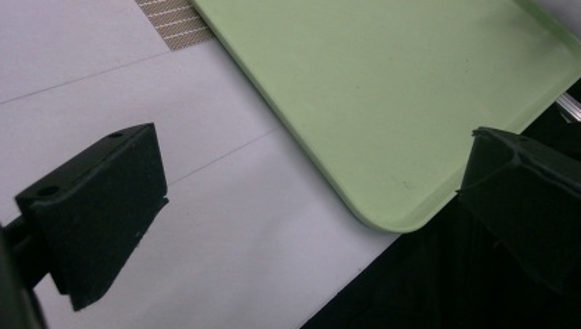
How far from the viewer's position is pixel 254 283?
6.54 inches

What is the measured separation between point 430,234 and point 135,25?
0.26 m

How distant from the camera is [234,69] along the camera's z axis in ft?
0.75

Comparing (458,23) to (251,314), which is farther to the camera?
(458,23)

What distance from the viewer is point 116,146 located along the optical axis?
0.07 m

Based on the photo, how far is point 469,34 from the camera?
0.32 metres

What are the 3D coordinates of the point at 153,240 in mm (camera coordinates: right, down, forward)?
(-74, 41, 163)

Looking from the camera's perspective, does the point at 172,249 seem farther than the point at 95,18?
No

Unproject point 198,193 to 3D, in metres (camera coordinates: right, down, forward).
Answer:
(-0.055, 0.017, 0.180)

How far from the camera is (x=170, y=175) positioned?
18.1 centimetres

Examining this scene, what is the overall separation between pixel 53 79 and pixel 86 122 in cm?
3.8

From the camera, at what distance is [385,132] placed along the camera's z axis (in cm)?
23.3

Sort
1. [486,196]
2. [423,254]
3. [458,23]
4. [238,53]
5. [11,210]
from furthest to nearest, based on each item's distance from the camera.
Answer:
[458,23] → [238,53] → [423,254] → [11,210] → [486,196]

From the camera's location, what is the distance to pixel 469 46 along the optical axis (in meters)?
0.31

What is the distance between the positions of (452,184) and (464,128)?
6.2 cm

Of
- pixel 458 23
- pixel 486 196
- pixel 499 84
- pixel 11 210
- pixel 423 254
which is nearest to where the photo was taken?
pixel 486 196

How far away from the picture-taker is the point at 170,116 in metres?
0.20

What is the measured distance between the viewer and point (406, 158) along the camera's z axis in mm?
226

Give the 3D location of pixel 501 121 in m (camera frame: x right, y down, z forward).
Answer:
(0.191, -0.039, 0.271)

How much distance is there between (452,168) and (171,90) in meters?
0.21

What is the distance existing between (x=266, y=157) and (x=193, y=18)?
133 millimetres

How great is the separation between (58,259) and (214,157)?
0.14 metres

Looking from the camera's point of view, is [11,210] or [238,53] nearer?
[11,210]
